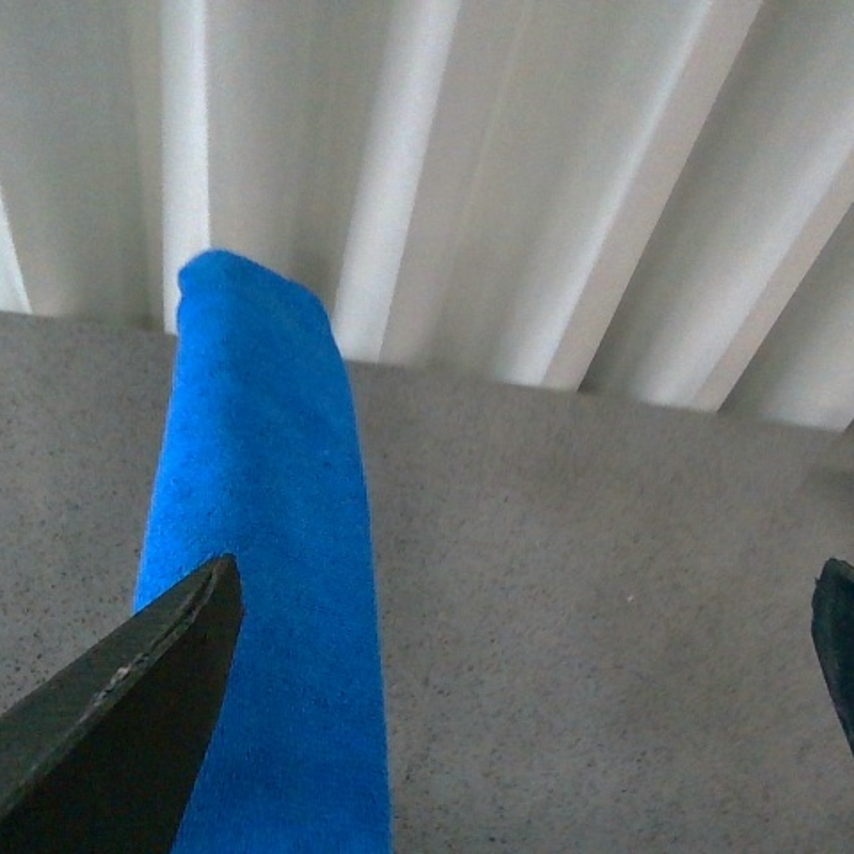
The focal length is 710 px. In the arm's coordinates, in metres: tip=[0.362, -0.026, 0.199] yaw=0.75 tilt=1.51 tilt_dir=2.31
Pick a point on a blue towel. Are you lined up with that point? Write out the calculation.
Blue towel: at (262, 484)
Going straight down, the gripper lands: below the image
Offset right in the image ≈ -0.064 m
Offset up in the image ≈ 0.169 m
Image right, in the arm's axes = (cos(yaw), sin(yaw)) = (cos(0.75), sin(0.75)) = (0.732, 0.682)
Image up, in the arm's axes = (-sin(yaw), cos(yaw)) = (-0.682, 0.732)
Move = offset right × image right + offset up × image up = -0.064 × (0.732, 0.682) + 0.169 × (-0.682, 0.732) = (-0.162, 0.080) m
Target = tip + move = (0.362, -0.026) + (-0.162, 0.080) = (0.200, 0.054) m
Length of the move = √((-0.162)² + 0.080²) = 0.181 m
Lined up (within 0.02 m)? 0.181 ≥ 0.02, so no
